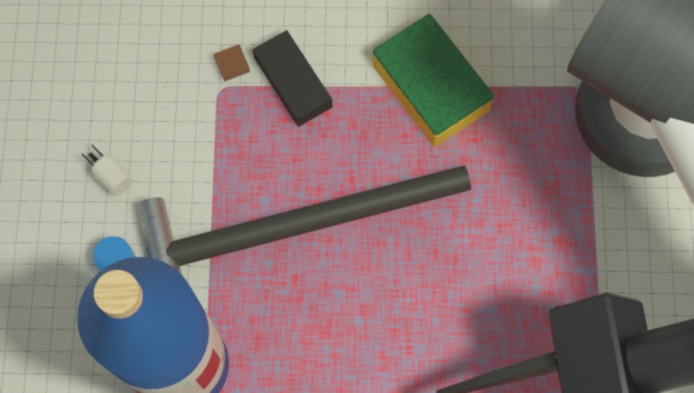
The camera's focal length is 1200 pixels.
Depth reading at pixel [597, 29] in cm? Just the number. 77.1
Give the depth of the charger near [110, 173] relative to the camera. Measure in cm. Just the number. 112.9
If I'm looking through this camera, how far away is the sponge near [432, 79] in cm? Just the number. 114.5
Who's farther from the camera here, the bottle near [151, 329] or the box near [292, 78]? box
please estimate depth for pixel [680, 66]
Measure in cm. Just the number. 75.7
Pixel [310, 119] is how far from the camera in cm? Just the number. 117.2
